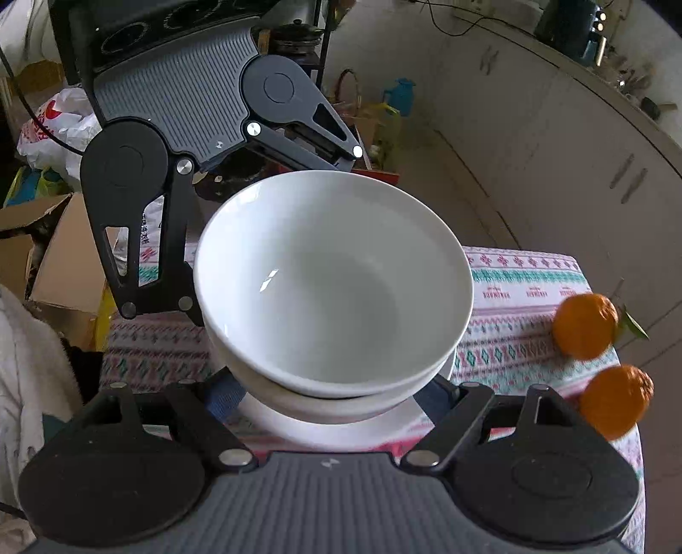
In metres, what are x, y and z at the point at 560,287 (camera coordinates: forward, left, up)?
(0.342, -0.306, 0.008)

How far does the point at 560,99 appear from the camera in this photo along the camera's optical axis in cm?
70.7

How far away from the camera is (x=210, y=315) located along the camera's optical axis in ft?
0.29

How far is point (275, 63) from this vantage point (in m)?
0.13

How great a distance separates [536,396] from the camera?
0.08 metres

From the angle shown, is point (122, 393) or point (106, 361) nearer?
point (122, 393)

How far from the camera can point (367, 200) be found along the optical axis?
5.39 inches

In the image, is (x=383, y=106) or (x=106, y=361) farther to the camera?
(x=383, y=106)

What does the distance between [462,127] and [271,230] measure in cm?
154.8

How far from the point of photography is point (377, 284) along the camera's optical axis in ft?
0.46

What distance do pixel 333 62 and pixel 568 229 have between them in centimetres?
127.3

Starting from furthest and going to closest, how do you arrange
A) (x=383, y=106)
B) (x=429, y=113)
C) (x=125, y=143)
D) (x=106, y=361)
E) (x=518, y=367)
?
(x=429, y=113) > (x=383, y=106) > (x=518, y=367) > (x=106, y=361) > (x=125, y=143)

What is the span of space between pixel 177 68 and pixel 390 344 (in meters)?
0.15

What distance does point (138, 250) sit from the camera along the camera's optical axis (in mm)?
120

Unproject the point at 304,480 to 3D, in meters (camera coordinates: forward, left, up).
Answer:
(0.050, 0.005, -0.034)

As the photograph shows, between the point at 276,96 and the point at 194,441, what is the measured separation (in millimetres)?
154

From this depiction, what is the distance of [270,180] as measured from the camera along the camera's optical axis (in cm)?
12.5

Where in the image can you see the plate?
(341, 431)
